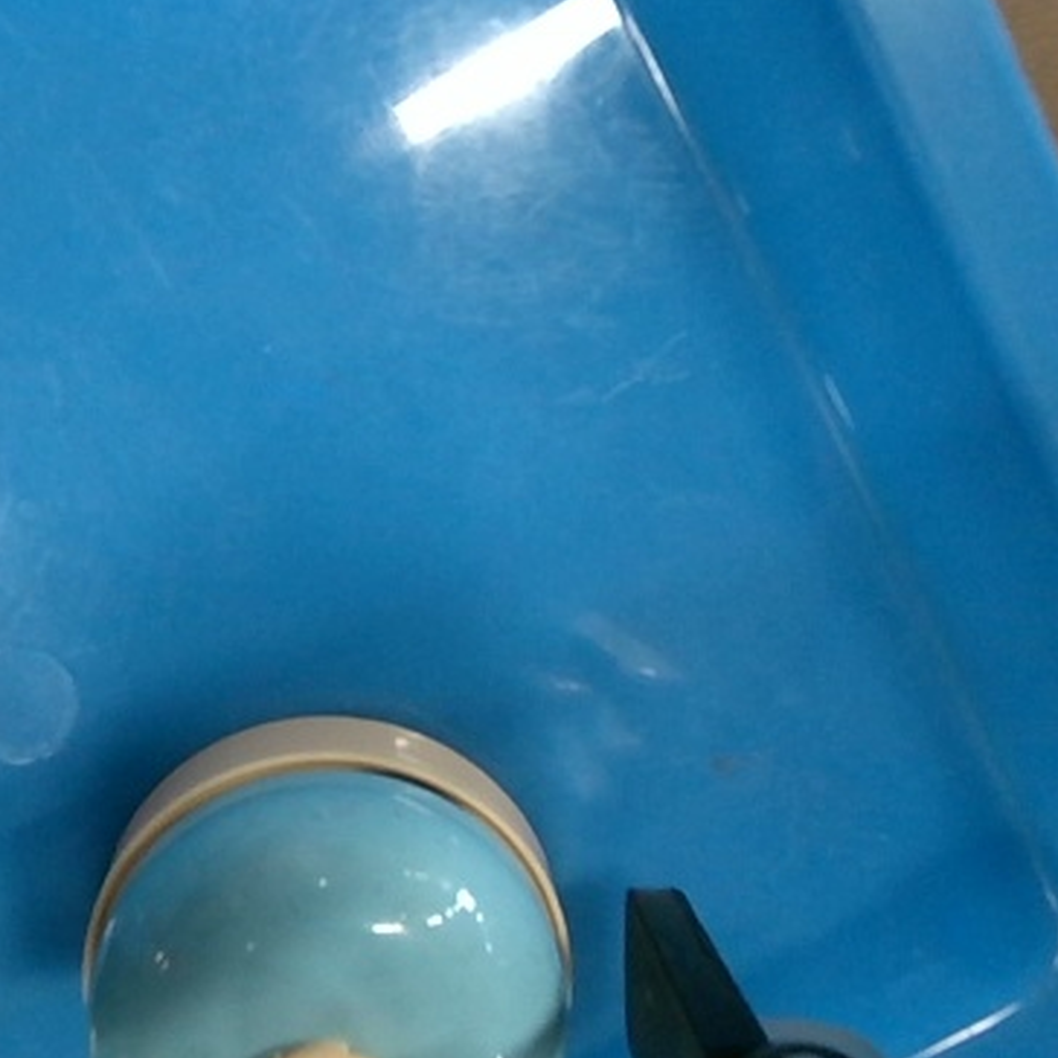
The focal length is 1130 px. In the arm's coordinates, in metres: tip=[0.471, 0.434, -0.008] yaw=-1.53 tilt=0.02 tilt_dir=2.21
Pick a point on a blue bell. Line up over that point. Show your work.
Blue bell: at (321, 951)
Spot straight below the gripper: (293, 913)
Gap right in the picture ≈ 0.006 m
Gap up in the picture ≈ 0.016 m, ignoring height (the point only appears below the landing spot because of the viewpoint)
Picture right, in the arm's axes = (cos(yaw), sin(yaw)) = (cos(-1.53), sin(-1.53)) = (0.041, -0.999)
Picture up, in the arm's axes = (-sin(yaw), cos(yaw)) = (0.999, 0.041)
Move = gap right × picture right + gap up × picture up = 0.006 × (0.041, -0.999) + 0.016 × (0.999, 0.041) = (0.016, -0.005) m
Goal = tip + move = (0.471, 0.434) + (0.016, -0.005) = (0.487, 0.429) m
Length of the move = √(0.016² + (-0.005)²) = 0.017 m
Lined up before moving (within 0.02 m)? 0.017 < 0.02, so yes
